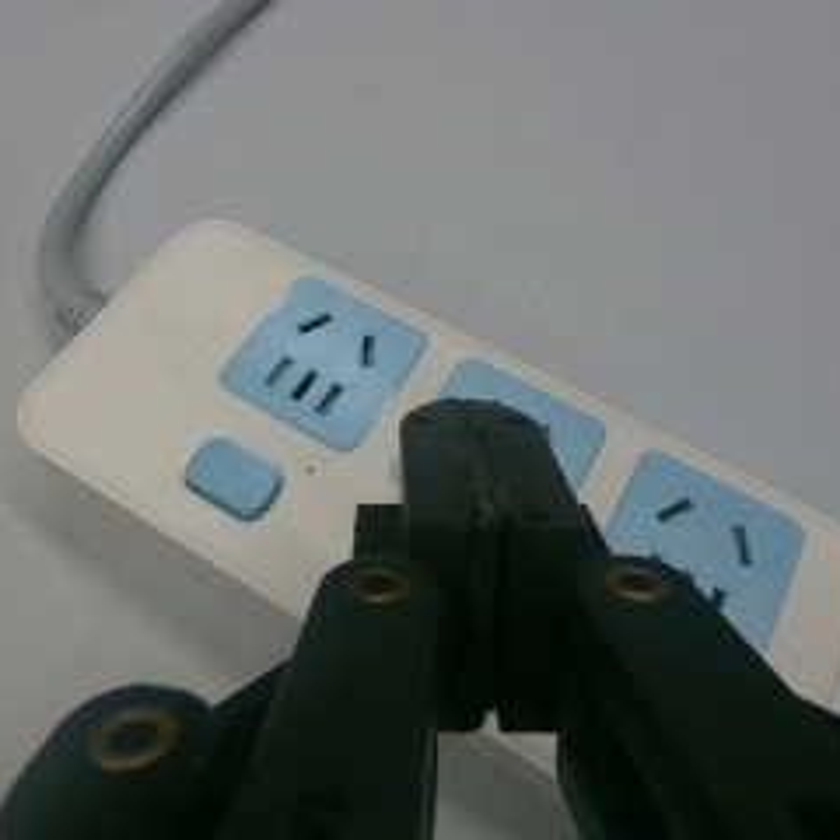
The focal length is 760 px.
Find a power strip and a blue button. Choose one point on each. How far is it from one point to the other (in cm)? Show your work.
Power strip: at (229, 393), depth ≈ 16.0 cm
Blue button: at (229, 474), depth ≈ 14.9 cm
Offset in the image plane ≈ 1.6 cm
Depth offset = 16.0 − 14.9 = 1.1 cm
Total distance = √(offset in the image plane² + depth offset²) = √(1.6² + 1.1²) = 1.9 cm
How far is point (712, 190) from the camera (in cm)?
23.2
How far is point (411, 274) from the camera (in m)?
0.214
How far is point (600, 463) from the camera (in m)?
0.153
